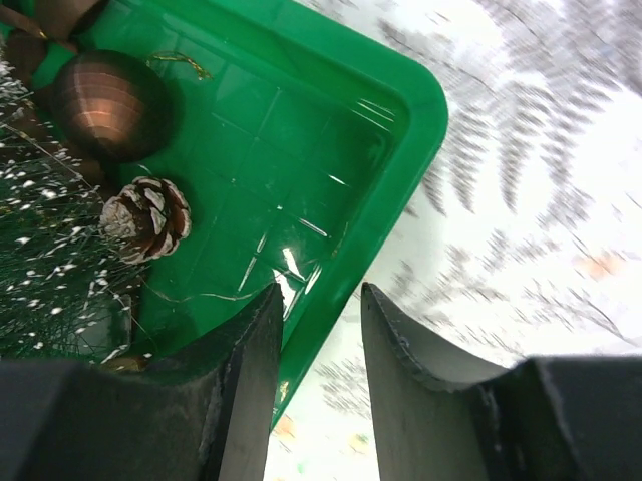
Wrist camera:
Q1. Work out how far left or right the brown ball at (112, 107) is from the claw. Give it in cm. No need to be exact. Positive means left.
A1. +9

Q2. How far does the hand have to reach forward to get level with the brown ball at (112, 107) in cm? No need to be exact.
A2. 7

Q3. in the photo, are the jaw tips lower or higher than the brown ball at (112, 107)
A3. lower

